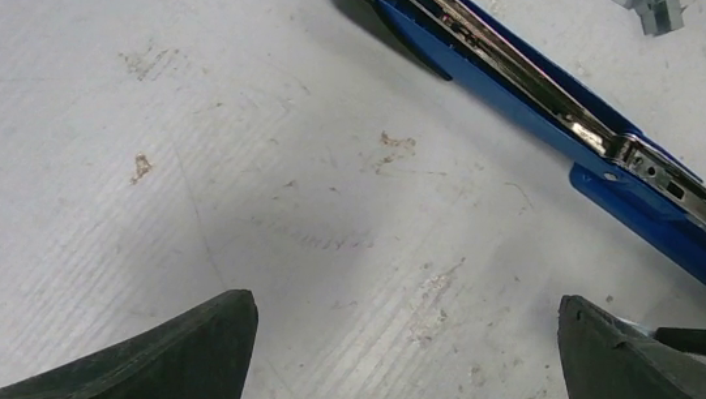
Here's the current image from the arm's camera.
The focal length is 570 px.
Quick one: how much further out is point (496,11) than point (140,393)? 6.2 in.
Could you estimate how far point (423,228) is from the camera? 9.4 in.
What depth does the camera see the table @ (135,181) at? 8.6 in.
Camera-to-point (503,283) range? 9.7 in.
Depth of point (483,60) from the viewer? 8.5 in.
